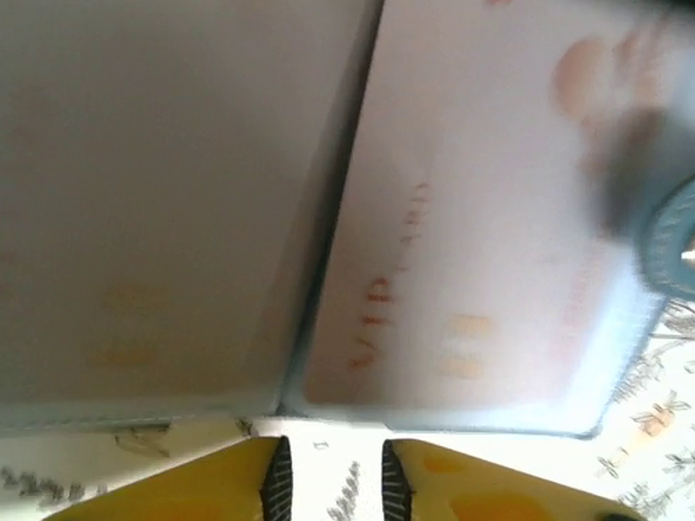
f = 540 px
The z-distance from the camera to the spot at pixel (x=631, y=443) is 14.5 centimetres.
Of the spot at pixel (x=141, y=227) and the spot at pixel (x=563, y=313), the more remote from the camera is the spot at pixel (x=563, y=313).
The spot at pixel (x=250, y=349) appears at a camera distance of 9.4 centimetres.
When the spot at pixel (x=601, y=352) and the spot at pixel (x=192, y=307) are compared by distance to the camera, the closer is the spot at pixel (x=192, y=307).
